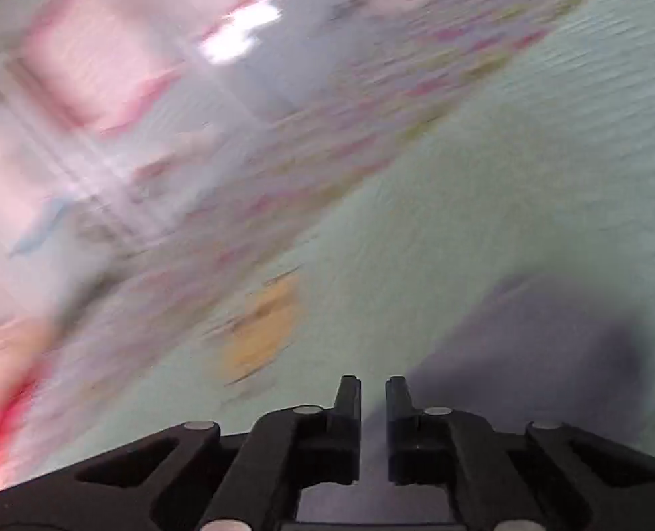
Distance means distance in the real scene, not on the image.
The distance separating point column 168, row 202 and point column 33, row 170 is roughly 2.2 ft.
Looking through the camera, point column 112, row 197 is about 6.5 ft away.
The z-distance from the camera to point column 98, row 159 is 6.2 ft.
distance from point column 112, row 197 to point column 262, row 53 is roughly 2.8 ft
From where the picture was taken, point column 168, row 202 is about 6.5 ft away.
